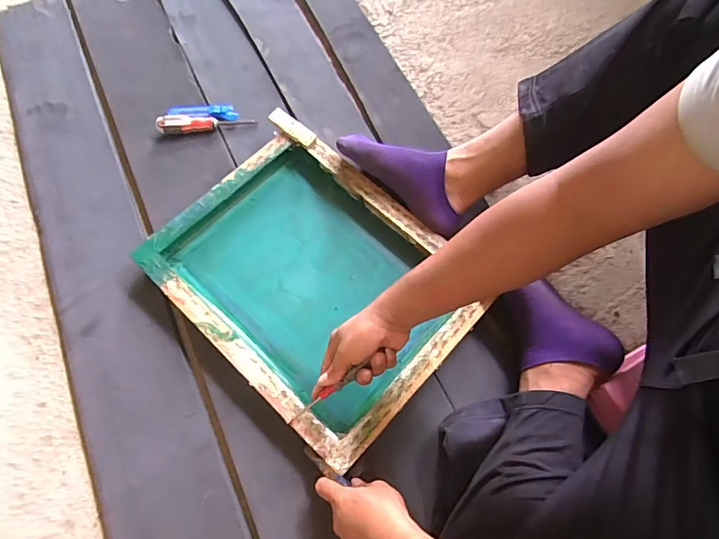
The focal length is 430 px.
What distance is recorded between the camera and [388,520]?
462mm

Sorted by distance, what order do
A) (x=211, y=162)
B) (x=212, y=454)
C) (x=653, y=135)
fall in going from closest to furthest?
(x=653, y=135), (x=212, y=454), (x=211, y=162)

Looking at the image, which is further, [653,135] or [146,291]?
[146,291]

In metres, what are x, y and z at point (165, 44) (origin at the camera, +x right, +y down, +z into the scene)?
(-0.398, -0.459, 0.885)

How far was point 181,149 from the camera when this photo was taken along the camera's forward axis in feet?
2.594

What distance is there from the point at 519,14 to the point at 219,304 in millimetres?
846

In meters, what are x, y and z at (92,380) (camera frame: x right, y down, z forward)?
(-0.397, 0.165, 0.644)

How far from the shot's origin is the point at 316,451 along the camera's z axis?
57.4cm

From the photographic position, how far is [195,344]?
66.0cm

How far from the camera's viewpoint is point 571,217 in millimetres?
403

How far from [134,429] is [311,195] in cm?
44.2

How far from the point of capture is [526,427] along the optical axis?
55.2 cm

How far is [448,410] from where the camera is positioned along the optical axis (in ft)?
2.051

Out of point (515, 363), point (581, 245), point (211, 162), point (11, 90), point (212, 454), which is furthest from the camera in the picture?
point (11, 90)

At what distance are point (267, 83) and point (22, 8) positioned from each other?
591 millimetres

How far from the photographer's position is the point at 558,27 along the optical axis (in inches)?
35.11

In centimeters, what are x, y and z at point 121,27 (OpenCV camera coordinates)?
(-50.1, -51.0, 91.3)

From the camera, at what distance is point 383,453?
60.0 centimetres

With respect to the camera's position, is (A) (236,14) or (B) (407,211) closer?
(B) (407,211)

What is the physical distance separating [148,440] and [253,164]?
450 mm

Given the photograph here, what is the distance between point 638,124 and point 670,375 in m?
0.282

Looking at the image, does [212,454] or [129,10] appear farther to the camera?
[129,10]

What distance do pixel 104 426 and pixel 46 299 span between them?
9.59 inches
